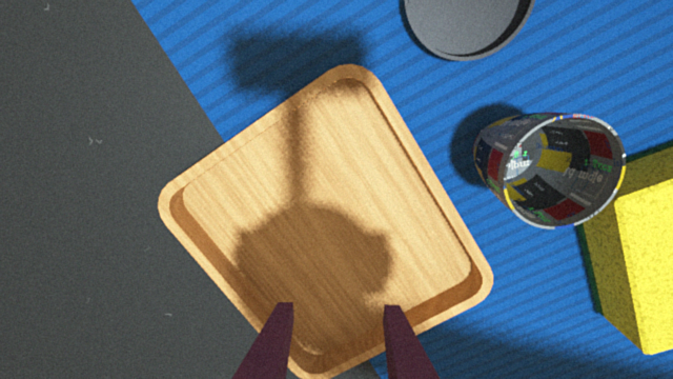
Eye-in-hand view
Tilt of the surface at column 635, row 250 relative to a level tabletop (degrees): 2
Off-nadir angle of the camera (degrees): 17
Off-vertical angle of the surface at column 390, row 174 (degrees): 90
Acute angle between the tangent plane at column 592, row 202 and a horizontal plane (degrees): 89
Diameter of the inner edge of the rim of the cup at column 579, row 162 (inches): 1.8
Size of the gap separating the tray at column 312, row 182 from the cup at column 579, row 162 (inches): 0.8
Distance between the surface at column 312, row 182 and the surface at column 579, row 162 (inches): 5.4
